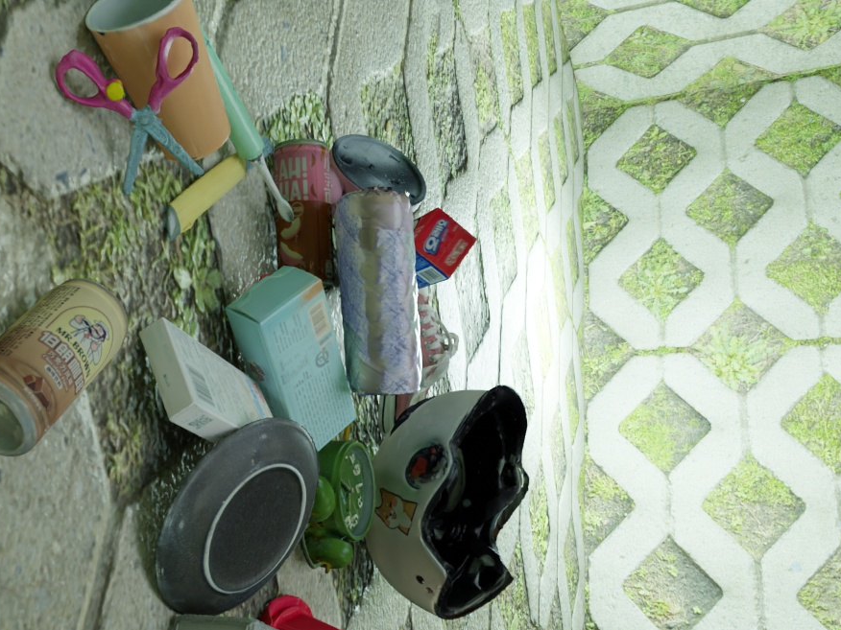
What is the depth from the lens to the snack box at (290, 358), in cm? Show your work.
Opposite edges: (267, 275), (322, 448)
Real size across the view ≈ 16.6 cm
Size in the image = √((322 - 267)² + (448 - 275)²) = 182 px
Focal length ≈ 880 px
Depth = focal length × real size / size in the image = 880 × 16.6 / 182 = 80.3 cm
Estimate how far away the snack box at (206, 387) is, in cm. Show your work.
Opposite edges: (142, 330), (269, 418)
Real size across the view ≈ 12.4 cm
Size in the image = √((269 - 142)² + (418 - 330)²) = 155 px
Depth = focal length × real size / size in the image = 880 × 12.4 / 155 = 70.4 cm
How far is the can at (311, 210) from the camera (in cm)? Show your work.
Opposite edges: (317, 141), (327, 287)
Real size across the view ≈ 14.8 cm
Size in the image = √((327 - 317)² + (287 - 141)²) = 146 px
Depth = focal length × real size / size in the image = 880 × 14.8 / 146 = 89.2 cm
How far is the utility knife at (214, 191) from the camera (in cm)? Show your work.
Opposite edges: (169, 239), (251, 162)
Real size across the view ≈ 10.1 cm
Size in the image = √((251 - 169)² + (239 - 162)²) = 112 px
Depth = focal length × real size / size in the image = 880 × 10.1 / 112 = 79.4 cm
